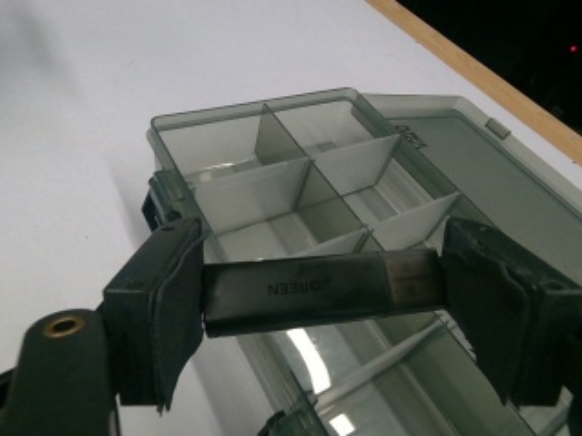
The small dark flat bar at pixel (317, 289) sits 82 millimeters from the camera.
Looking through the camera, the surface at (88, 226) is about 193 millimeters away.
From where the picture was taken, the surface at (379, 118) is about 237 millimeters away.
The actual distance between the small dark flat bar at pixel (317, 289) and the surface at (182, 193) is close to 103 millimeters.
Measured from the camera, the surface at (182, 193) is 168 millimeters away.
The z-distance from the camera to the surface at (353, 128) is 260 millimeters.
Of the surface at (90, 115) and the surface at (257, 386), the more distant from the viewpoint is the surface at (90, 115).
